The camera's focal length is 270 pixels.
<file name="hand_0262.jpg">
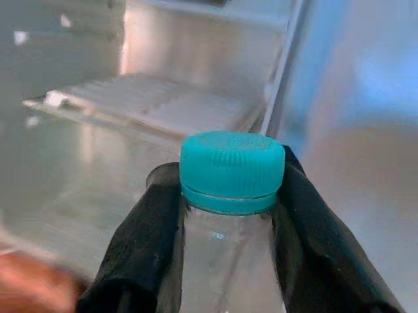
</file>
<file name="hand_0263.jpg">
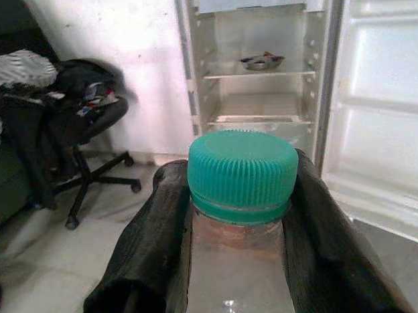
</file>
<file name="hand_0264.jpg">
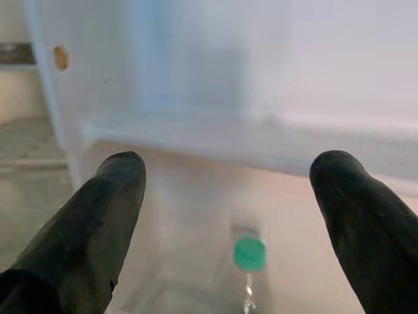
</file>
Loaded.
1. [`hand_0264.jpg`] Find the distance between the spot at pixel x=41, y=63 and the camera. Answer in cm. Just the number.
14.9
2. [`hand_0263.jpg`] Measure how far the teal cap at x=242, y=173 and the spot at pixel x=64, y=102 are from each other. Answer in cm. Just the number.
114.8
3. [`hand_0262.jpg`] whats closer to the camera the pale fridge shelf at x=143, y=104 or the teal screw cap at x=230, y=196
teal screw cap
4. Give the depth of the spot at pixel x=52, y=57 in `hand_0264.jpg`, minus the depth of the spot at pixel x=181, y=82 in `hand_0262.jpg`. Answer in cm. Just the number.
-36.1
